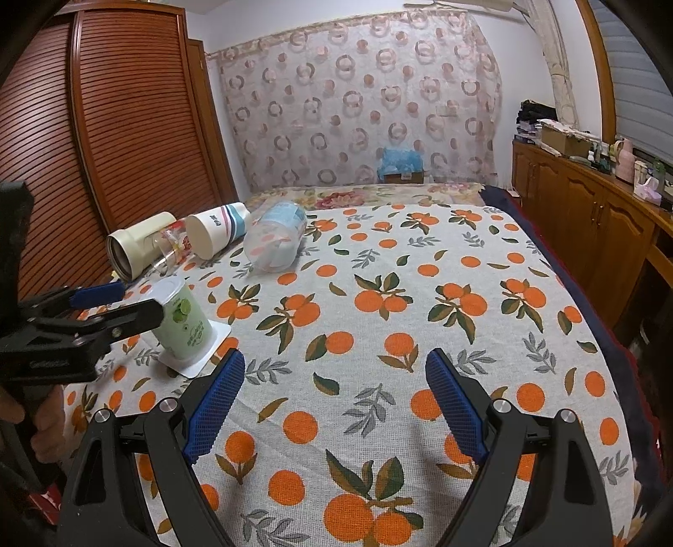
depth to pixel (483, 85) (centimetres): 129
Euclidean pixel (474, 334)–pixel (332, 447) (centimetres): 12
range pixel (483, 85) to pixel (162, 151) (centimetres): 216
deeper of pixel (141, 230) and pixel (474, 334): pixel (141, 230)
